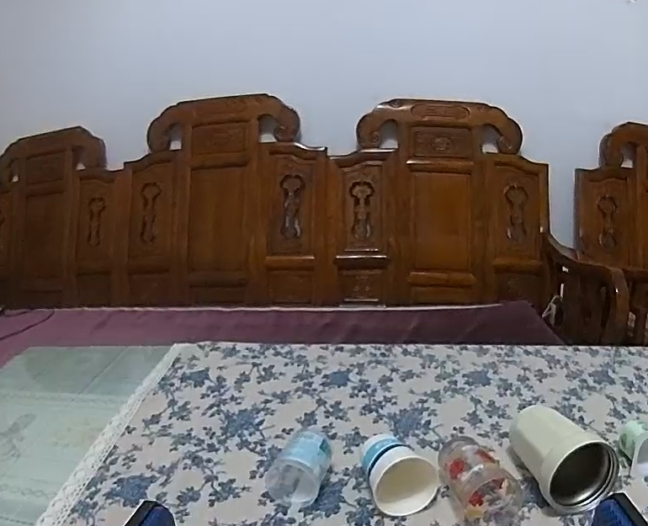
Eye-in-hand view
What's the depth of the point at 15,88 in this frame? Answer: 1.761 metres
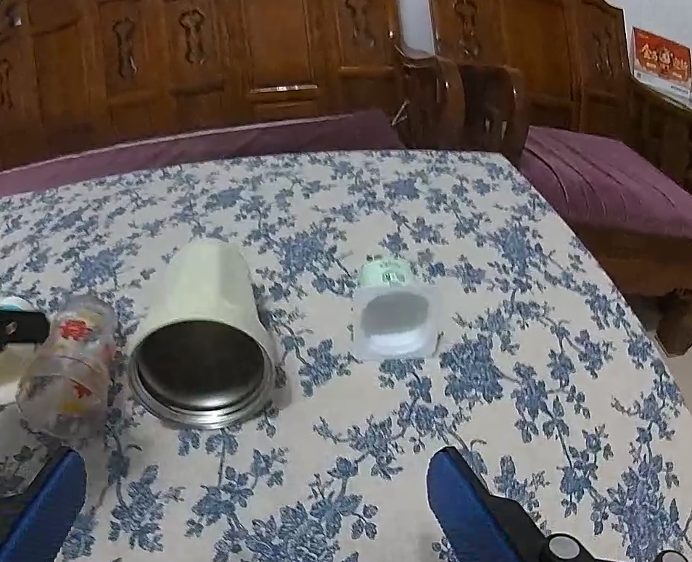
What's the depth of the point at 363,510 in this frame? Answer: 0.236 metres
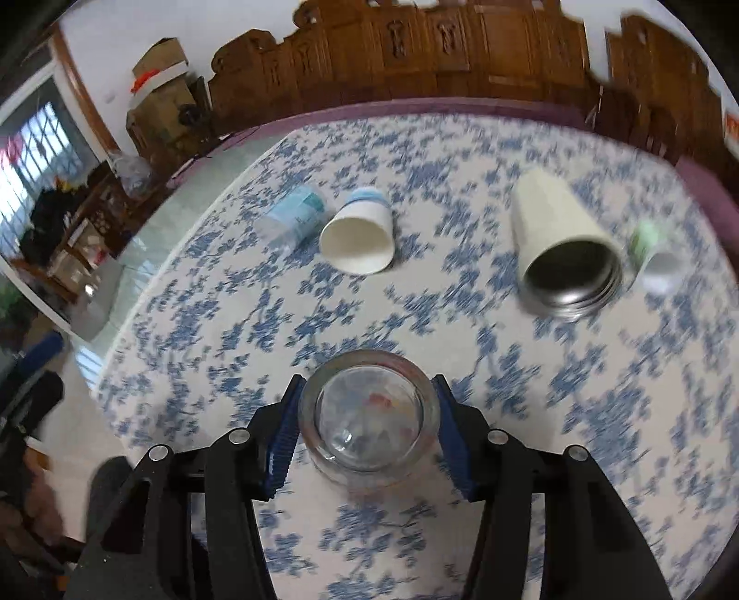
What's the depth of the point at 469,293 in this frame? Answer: 0.248 metres
